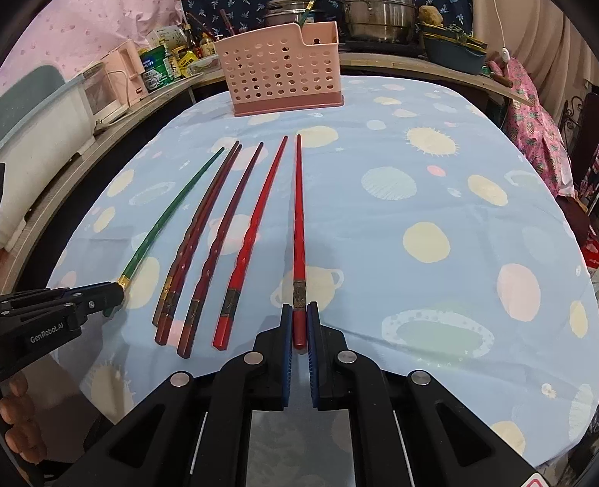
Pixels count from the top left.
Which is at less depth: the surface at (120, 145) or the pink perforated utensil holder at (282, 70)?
The pink perforated utensil holder at (282, 70)

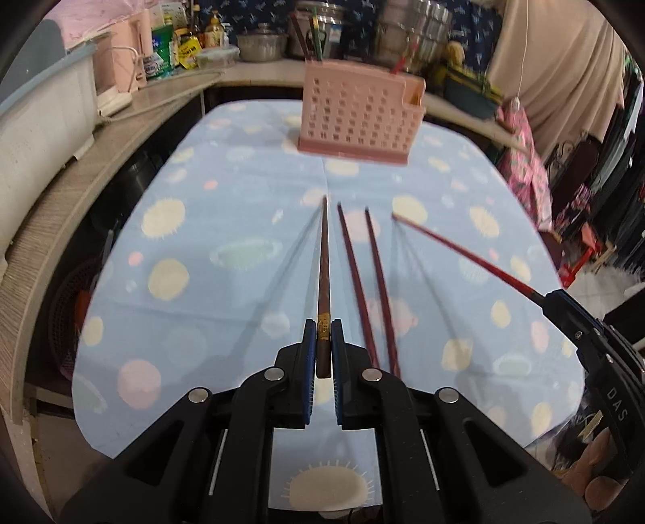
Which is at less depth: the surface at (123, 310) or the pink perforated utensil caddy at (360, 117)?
The surface at (123, 310)

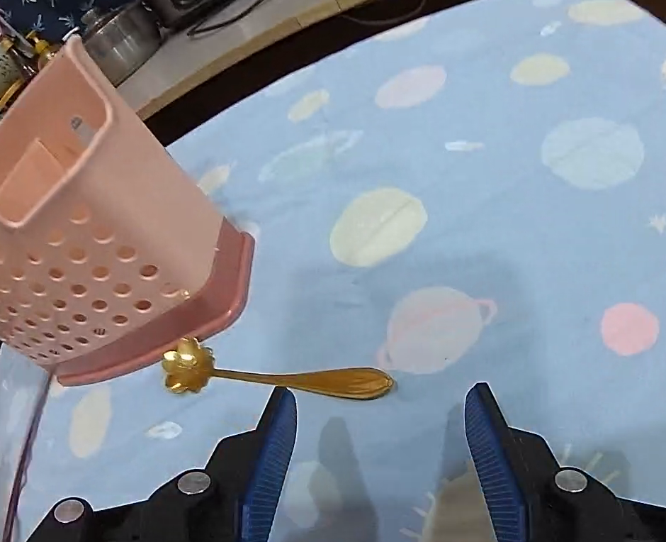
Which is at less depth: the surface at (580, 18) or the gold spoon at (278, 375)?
The gold spoon at (278, 375)

